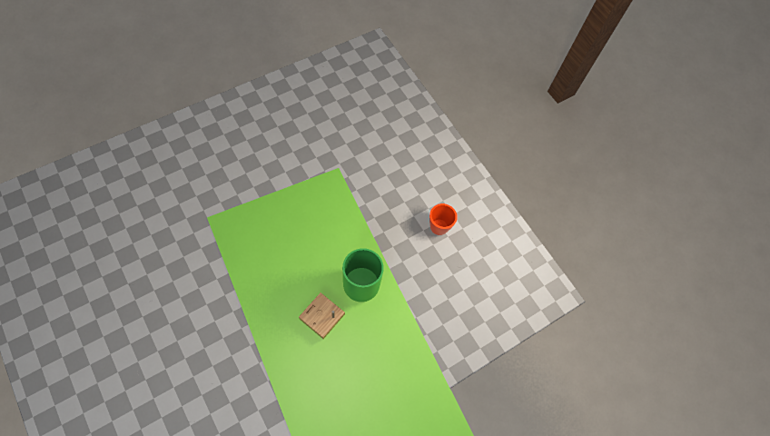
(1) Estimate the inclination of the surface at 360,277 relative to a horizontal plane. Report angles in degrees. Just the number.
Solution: 0
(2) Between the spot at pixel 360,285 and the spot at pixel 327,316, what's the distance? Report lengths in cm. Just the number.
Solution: 11.8
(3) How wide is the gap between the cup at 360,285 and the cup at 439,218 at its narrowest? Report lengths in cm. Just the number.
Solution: 15.6
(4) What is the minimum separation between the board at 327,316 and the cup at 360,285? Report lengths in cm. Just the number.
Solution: 3.4
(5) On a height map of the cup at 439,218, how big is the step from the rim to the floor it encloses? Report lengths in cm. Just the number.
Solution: 5.7
